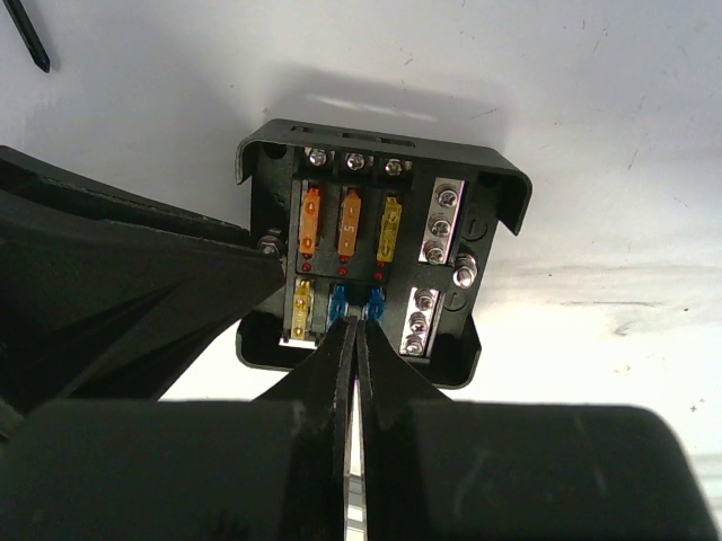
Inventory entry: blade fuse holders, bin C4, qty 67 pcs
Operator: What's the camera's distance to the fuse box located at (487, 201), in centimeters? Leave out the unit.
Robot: 15
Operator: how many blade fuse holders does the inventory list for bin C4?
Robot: The inventory lists 67 pcs in bin C4.
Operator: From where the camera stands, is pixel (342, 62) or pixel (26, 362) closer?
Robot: pixel (26, 362)
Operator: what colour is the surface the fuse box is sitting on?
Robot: White or light grey
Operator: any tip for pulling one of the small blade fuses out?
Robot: Grip the plastic body, pull straight out
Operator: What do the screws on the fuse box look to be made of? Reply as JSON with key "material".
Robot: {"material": "metal"}
